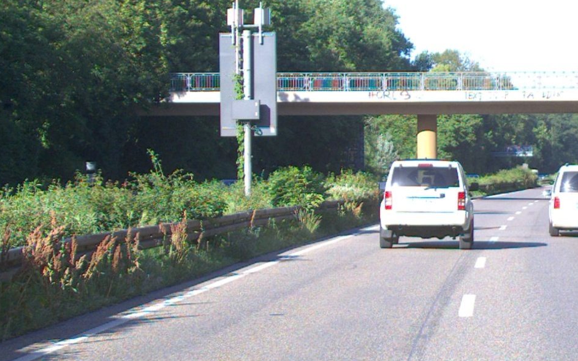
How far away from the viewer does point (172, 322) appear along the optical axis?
20.2m

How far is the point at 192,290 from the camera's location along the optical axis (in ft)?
84.0

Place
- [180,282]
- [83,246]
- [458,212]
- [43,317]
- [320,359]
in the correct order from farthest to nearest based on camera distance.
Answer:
[458,212]
[180,282]
[83,246]
[43,317]
[320,359]

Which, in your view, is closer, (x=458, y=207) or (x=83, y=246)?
(x=83, y=246)

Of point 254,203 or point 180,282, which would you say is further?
point 254,203

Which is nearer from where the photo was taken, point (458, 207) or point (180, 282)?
point (180, 282)

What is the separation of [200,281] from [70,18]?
52412mm

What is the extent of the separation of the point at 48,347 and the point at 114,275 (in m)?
6.04

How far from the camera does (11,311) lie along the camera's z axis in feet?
61.1

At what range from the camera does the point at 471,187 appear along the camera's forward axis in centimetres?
4030

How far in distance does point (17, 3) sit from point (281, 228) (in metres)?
36.6

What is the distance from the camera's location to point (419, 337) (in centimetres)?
1907

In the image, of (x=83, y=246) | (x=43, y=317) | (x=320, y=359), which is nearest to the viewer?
(x=320, y=359)

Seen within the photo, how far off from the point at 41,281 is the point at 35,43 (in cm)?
5661

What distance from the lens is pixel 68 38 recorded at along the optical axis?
252ft

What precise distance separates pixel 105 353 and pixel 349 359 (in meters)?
1.97

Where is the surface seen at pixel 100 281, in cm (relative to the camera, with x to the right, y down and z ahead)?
(-202, 108, 2268)

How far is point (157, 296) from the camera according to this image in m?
24.3

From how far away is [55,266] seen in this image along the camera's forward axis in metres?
19.8

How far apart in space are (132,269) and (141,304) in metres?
1.04

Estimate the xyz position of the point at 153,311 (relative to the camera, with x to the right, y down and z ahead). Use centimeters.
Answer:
(-141, 135, 2198)

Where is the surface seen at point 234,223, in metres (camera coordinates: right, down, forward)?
(-0.93, 0.73, 35.94)

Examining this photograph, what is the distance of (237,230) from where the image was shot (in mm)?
37213
